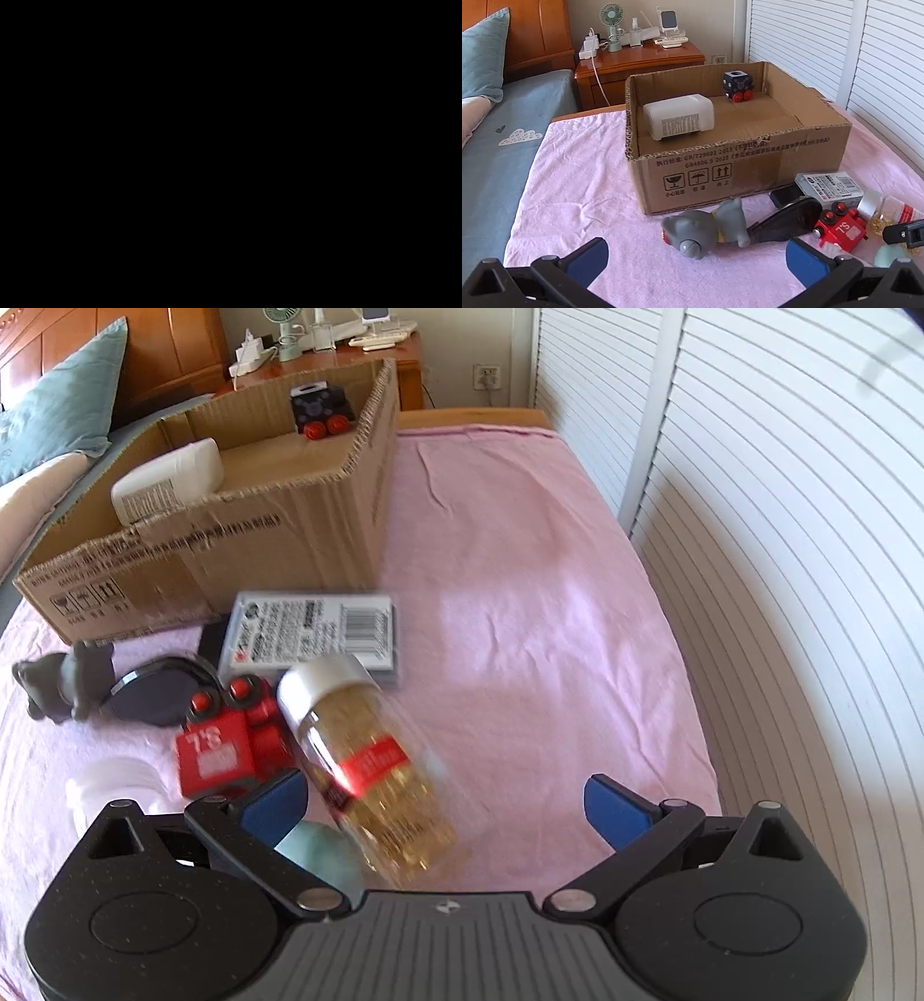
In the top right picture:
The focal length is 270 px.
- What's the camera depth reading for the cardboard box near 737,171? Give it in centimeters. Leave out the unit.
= 27.5
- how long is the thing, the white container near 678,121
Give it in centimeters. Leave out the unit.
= 8.7
